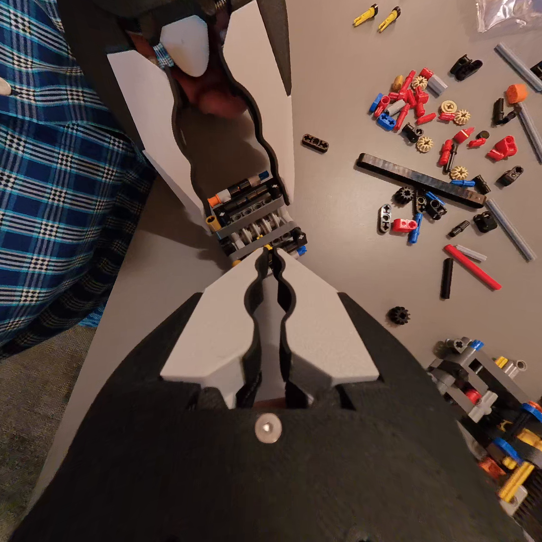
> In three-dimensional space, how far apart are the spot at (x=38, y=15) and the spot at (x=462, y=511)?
about 24.9 centimetres
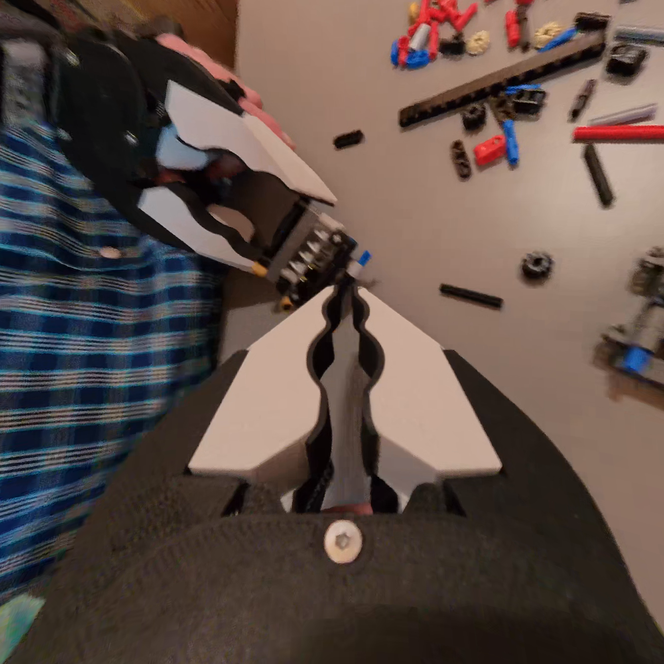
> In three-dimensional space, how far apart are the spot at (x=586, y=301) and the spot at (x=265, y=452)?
about 14.4 centimetres
